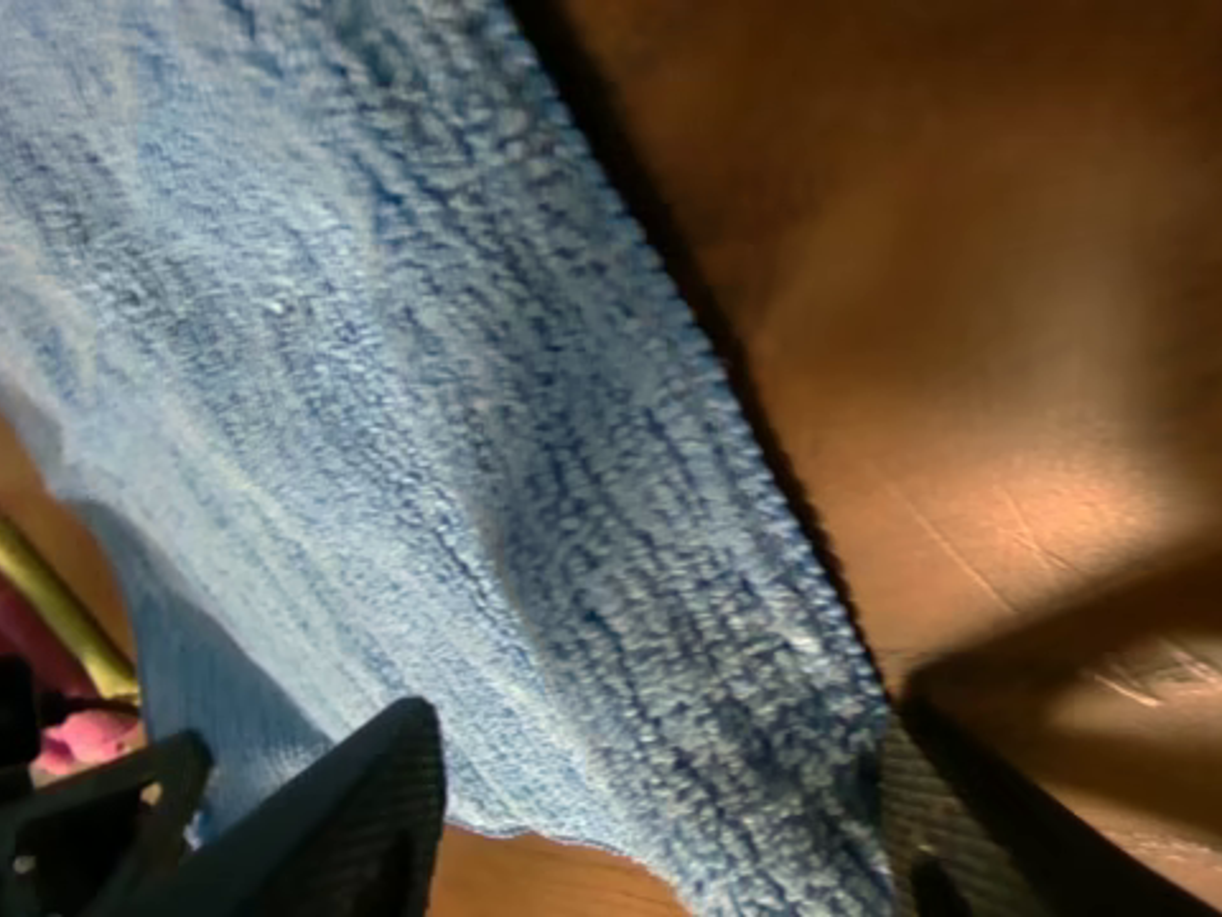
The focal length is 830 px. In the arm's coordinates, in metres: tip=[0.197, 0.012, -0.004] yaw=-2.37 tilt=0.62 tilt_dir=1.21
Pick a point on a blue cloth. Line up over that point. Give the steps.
Blue cloth: pixel (255, 233)
Spot straight below the gripper: (716, 677)
Gap right in the picture ~ -0.077 m
Gap up in the picture ~ 0.039 m
Picture right, in the arm's axes = (cos(yaw), sin(yaw)) = (cos(-2.37), sin(-2.37)) = (-0.717, -0.697)
Picture up, in the arm's axes = (-sin(yaw), cos(yaw)) = (0.697, -0.717)
Move = gap right * picture right + gap up * picture up = -0.077 * (-0.717, -0.697) + 0.039 * (0.697, -0.717) = (0.082, 0.026) m
Target = tip + move = (0.197, 0.012) + (0.082, 0.026) = (0.279, 0.038) m
Distance to move = sqrt(0.082**2 + 0.026**2) = 0.086 m
Already lined up (within 0.02 m)? 0.086 >= 0.02, so no
